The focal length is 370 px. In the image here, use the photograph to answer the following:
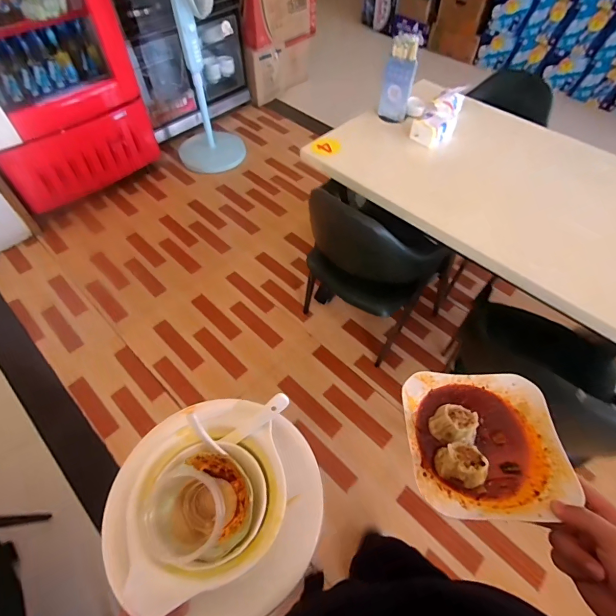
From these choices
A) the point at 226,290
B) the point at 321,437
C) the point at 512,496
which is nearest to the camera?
the point at 512,496

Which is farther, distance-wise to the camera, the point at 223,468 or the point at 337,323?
the point at 337,323

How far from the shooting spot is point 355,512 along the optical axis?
1.294 metres

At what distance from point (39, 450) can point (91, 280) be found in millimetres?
879

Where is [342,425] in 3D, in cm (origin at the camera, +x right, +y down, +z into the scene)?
(13.8, 46.2, 146.3)

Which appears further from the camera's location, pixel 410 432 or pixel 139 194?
pixel 139 194

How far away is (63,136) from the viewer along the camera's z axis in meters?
1.937

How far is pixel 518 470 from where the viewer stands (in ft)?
1.347

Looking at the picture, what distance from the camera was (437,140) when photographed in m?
1.220

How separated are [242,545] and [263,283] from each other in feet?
5.306

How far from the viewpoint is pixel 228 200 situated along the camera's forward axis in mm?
2317

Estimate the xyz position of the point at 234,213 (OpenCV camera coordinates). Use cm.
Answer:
(-45.1, -57.9, 226.5)

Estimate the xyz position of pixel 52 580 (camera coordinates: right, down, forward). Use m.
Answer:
(-0.855, 0.912, 1.241)

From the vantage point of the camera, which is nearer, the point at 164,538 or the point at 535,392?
the point at 164,538

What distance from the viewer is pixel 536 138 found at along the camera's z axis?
131.8cm

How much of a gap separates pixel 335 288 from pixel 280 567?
110.5cm

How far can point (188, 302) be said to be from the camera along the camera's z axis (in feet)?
5.994

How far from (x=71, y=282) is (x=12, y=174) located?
2.066 feet

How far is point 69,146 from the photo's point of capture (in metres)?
1.964

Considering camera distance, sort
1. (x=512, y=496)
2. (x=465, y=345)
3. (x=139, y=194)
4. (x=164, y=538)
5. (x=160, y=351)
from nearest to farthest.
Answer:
(x=164, y=538) → (x=512, y=496) → (x=465, y=345) → (x=160, y=351) → (x=139, y=194)

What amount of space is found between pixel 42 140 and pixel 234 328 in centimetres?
137.2

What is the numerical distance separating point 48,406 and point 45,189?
120.9cm

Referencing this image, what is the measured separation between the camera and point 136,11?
2.122 metres
